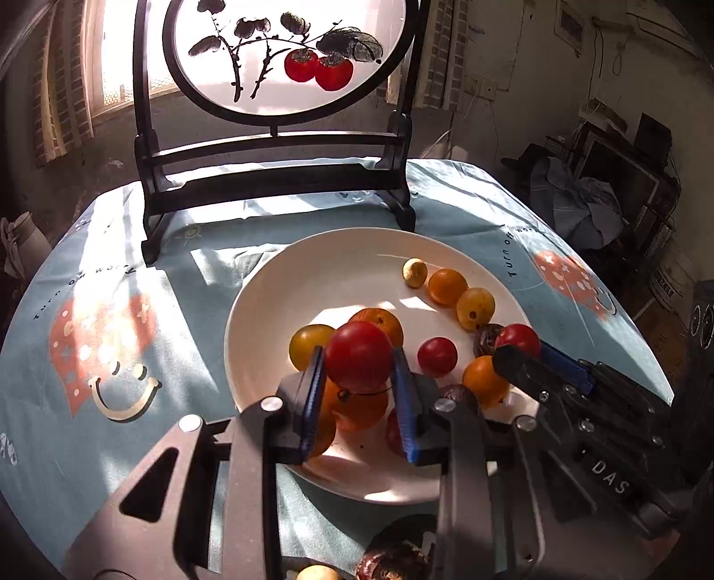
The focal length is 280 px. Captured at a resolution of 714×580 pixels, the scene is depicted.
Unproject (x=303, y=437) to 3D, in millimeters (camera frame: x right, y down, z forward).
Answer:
(-16, 45, 71)

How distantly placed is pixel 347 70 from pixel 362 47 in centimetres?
3.5

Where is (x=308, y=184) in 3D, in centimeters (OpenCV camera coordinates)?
(-6.6, -13.4, 35.2)

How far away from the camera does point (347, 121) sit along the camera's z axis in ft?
2.76

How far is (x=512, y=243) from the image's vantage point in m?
0.35

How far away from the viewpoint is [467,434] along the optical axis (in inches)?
2.50

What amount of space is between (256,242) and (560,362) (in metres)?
0.30

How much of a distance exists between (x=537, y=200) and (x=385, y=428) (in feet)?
3.35

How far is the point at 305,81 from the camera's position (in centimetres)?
25.0

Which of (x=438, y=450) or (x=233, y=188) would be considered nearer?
(x=438, y=450)

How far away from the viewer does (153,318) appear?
20.7 centimetres

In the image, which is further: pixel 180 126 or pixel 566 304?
pixel 180 126

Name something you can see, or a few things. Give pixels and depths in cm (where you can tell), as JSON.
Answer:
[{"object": "light blue tablecloth", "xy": [111, 357]}, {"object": "black stand", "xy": [276, 178], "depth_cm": 33.3}, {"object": "brown fruit", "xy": [392, 562]}, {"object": "white plate", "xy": [321, 276], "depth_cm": 26.0}, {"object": "small red tomato", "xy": [437, 357], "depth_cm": 19.0}]

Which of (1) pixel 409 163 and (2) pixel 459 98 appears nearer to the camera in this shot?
(1) pixel 409 163

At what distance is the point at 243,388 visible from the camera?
15.5cm

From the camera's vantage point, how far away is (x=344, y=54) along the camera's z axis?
229 mm

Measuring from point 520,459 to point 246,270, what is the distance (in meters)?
0.27

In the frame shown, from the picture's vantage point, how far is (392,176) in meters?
0.37
